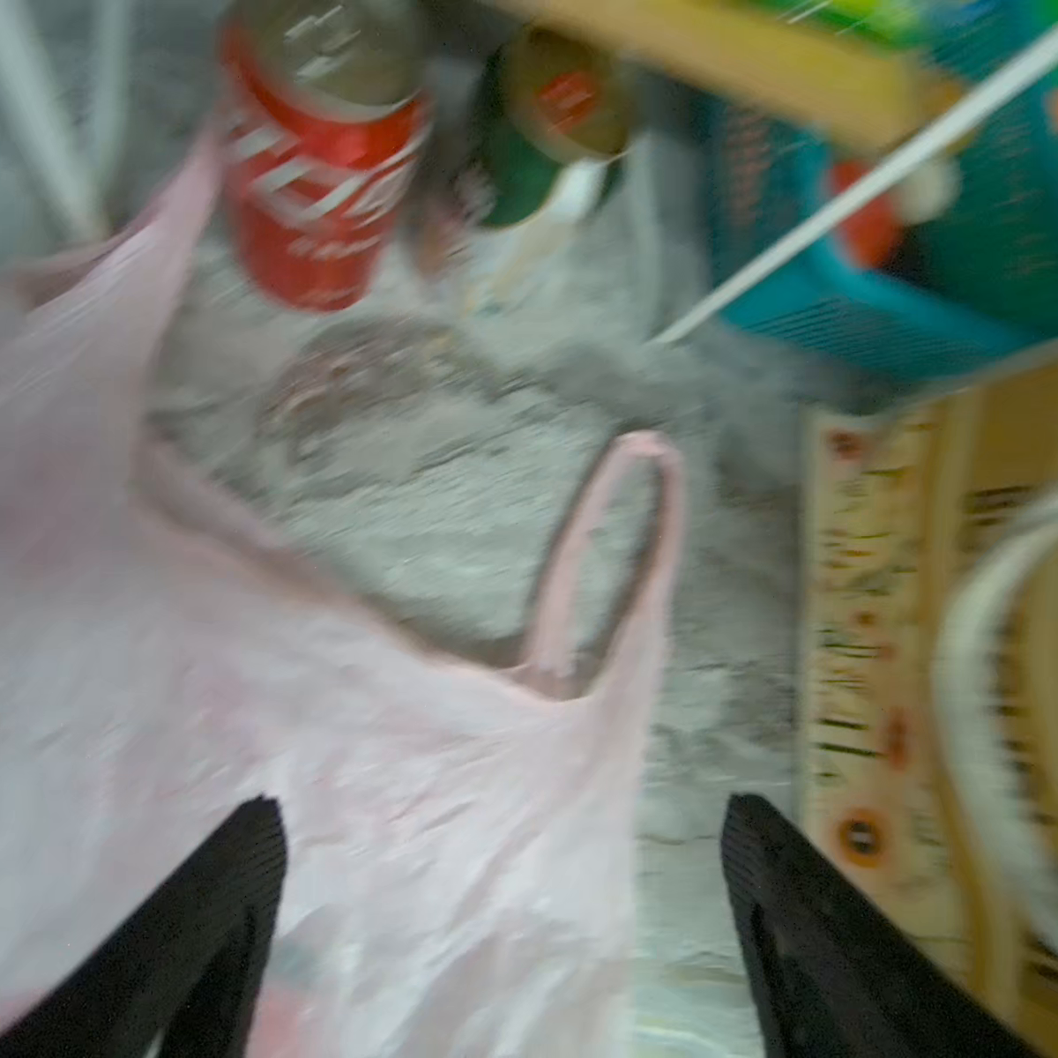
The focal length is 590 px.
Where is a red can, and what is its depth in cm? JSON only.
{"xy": [325, 97], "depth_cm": 17.5}
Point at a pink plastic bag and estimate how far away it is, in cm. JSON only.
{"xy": [8, 651], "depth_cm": 20.7}
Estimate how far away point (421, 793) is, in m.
0.245
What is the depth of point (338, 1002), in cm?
22.8
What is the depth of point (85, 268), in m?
0.241
